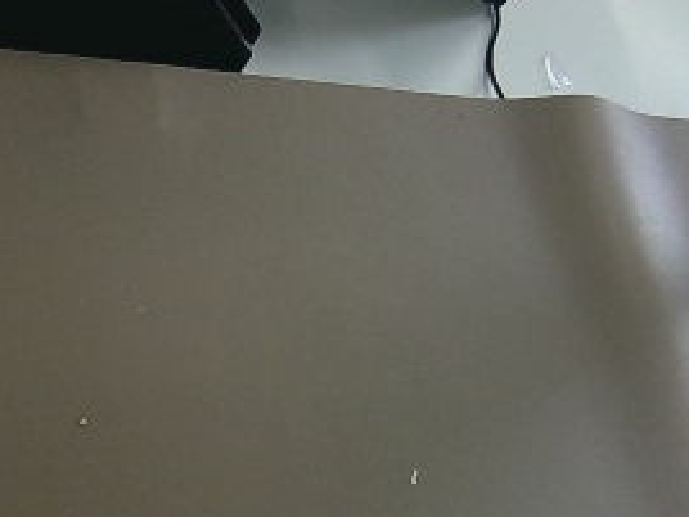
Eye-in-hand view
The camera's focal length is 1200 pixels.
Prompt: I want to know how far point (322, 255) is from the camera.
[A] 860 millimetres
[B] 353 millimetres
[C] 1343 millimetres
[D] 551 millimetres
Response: D

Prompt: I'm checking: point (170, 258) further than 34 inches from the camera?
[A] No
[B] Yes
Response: A

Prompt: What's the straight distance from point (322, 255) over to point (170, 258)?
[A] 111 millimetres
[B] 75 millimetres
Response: B

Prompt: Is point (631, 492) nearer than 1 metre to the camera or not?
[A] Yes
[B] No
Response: A

